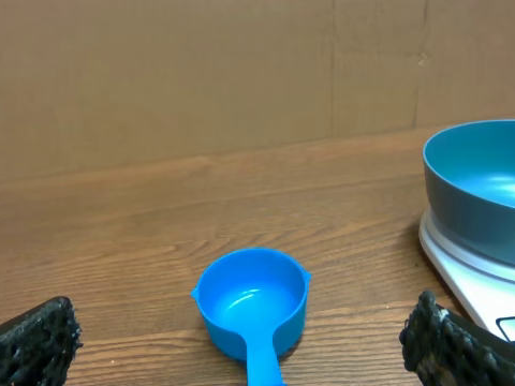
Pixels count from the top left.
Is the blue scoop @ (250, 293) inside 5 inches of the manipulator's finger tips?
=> Nope
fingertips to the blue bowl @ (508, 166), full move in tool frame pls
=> 10.3 inches to the right / 2.2 inches down / 10.0 inches forward
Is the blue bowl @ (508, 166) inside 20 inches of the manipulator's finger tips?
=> Yep
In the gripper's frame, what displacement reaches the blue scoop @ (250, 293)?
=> 0.1 inches to the right / 5.8 inches down / 6.8 inches forward
